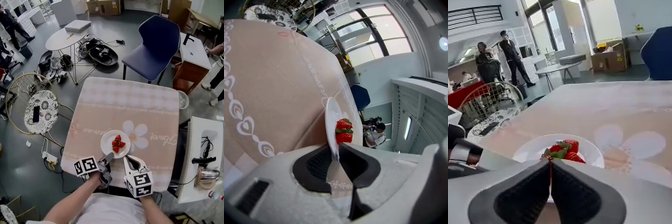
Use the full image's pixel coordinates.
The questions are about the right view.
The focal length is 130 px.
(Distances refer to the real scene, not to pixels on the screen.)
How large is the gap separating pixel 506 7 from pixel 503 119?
5.973 metres

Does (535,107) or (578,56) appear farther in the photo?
(578,56)

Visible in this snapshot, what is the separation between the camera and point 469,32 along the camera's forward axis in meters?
3.705

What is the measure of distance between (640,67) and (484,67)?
3.312 metres

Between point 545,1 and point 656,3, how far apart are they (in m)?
3.460

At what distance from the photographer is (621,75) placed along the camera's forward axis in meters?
2.538

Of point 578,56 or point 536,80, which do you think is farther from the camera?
point 536,80

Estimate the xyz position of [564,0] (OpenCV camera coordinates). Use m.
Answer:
(0.151, -2.545, 2.328)

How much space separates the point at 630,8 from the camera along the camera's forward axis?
7.467 feet

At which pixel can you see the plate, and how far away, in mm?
(531, 151), 270 mm

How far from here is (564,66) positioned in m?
1.168

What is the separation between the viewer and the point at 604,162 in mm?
207

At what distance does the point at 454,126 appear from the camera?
0.125 metres

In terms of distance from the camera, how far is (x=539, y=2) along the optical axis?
3.667 metres

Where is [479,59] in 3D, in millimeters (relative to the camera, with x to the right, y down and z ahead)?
(-1505, -966, 2035)

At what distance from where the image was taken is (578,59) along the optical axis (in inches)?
46.35

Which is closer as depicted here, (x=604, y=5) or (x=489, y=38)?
(x=604, y=5)

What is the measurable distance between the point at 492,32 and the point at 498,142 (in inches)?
233.59
